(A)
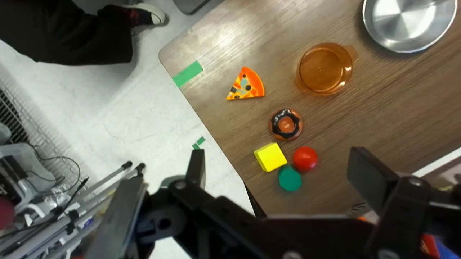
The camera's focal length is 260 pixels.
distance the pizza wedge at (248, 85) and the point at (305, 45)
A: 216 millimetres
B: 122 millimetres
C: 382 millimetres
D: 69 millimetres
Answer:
B
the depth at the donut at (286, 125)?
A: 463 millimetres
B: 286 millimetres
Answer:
A
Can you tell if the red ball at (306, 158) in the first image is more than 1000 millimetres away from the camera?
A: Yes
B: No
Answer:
B
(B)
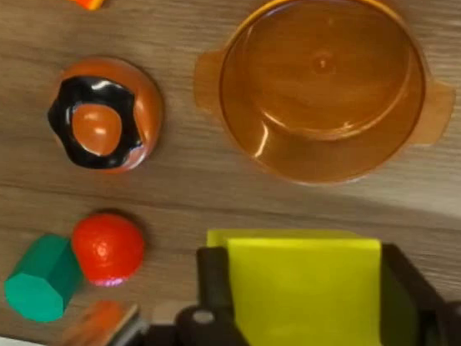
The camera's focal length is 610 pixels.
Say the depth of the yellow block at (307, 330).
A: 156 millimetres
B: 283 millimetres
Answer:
A
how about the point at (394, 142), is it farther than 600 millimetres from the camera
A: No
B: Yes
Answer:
A
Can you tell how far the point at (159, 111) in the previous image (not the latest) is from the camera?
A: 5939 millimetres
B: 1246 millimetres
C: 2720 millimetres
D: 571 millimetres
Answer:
B
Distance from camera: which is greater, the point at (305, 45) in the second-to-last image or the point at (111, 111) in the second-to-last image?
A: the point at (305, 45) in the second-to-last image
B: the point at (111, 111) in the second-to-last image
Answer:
B
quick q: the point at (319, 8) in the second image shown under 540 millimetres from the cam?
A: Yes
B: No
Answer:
A
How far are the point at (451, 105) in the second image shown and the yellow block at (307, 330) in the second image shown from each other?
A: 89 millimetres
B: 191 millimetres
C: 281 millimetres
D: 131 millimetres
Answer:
D
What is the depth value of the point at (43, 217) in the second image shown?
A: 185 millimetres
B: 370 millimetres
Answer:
B
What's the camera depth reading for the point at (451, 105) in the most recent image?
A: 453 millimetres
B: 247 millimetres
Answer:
B
